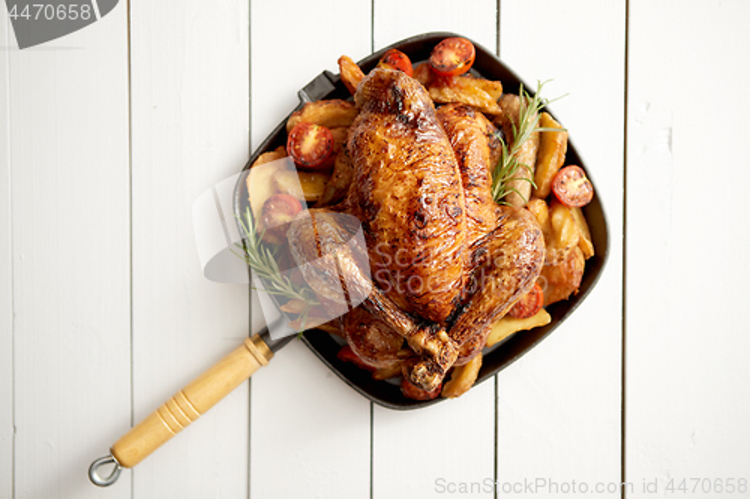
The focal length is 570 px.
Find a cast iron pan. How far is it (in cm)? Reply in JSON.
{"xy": [318, 339], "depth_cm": 49.1}
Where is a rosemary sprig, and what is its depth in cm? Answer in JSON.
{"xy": [516, 143], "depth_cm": 45.7}
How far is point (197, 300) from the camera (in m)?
0.529
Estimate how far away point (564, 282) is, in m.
0.477
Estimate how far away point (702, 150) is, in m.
0.539
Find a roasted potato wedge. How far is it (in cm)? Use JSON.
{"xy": [521, 153], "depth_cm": 46.5}
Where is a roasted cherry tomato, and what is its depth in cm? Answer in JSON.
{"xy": [279, 216], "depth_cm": 45.4}
